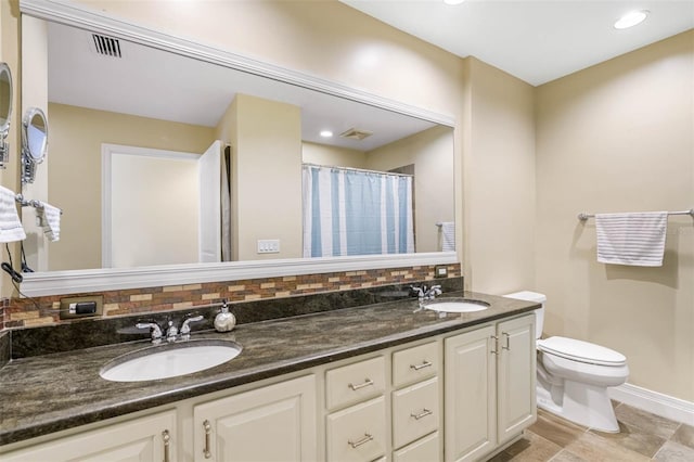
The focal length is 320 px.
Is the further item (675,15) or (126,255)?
(675,15)

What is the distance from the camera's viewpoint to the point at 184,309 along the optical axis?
1.40 metres

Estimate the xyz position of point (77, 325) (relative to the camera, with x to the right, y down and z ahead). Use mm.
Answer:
(-1011, 356, 1210)

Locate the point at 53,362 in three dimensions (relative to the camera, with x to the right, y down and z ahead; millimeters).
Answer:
(-988, 444, 1086)

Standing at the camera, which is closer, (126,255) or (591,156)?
(126,255)

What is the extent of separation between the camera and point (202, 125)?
1.50 metres

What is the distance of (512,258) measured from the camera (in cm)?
275

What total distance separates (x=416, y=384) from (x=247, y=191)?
3.96 ft

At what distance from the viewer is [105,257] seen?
1.30 m

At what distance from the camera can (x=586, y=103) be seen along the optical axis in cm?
266

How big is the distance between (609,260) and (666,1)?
1677 mm

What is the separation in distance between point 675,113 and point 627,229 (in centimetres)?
84

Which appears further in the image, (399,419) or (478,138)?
(478,138)

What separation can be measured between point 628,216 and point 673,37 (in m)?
1.25

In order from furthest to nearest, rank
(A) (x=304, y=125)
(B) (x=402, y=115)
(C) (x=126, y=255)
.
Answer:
(B) (x=402, y=115) → (A) (x=304, y=125) → (C) (x=126, y=255)

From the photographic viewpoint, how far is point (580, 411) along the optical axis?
2188mm

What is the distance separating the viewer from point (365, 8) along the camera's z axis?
195cm

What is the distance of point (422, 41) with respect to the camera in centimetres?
226

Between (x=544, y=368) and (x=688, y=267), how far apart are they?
117cm

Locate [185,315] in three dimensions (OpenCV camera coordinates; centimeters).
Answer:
(-70, 36, 139)

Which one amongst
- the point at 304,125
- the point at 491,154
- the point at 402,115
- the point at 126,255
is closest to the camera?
the point at 126,255

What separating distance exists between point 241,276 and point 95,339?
59cm

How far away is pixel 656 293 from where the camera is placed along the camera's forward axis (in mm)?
2318
